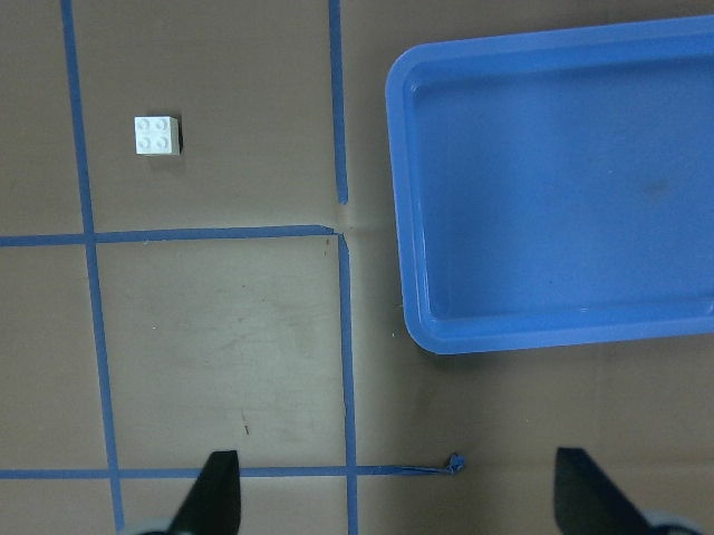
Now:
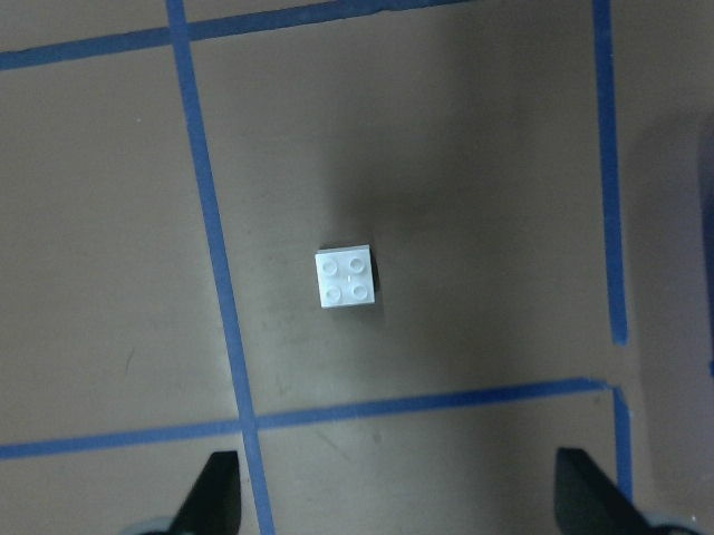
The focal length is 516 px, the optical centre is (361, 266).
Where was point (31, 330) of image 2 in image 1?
out of view
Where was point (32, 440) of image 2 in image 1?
out of view
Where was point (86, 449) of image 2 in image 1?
out of view
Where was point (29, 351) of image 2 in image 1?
out of view
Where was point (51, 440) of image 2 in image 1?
out of view
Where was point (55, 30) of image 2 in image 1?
out of view
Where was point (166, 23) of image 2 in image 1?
out of view
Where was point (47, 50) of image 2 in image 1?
out of view
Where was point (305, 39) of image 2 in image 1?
out of view
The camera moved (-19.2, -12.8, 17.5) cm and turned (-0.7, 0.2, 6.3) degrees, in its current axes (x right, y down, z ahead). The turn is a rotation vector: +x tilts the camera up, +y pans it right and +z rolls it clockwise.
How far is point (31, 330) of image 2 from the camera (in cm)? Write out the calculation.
Same point in image 1: out of view, so can't triangulate
Estimated depth: about 30.3 cm
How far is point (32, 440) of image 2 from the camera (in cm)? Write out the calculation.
Same point in image 1: out of view, so can't triangulate
Estimated depth: about 31.7 cm
